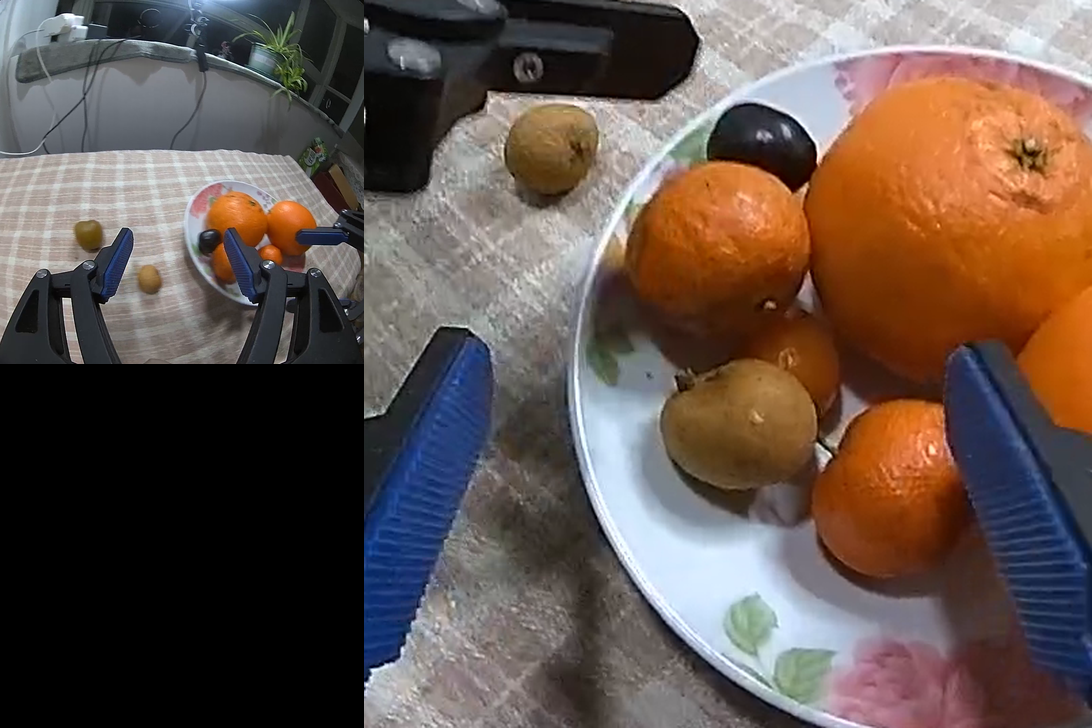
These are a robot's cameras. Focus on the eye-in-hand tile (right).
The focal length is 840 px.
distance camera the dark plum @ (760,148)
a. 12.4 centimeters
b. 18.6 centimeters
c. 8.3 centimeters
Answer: b
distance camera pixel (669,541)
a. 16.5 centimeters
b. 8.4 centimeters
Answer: a
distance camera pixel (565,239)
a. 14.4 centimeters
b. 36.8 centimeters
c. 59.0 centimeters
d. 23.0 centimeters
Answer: d
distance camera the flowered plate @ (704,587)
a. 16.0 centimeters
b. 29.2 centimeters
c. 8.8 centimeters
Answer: a
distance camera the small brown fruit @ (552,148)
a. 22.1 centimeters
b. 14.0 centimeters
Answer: a
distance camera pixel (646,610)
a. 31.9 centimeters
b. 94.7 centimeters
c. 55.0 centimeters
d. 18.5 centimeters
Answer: d
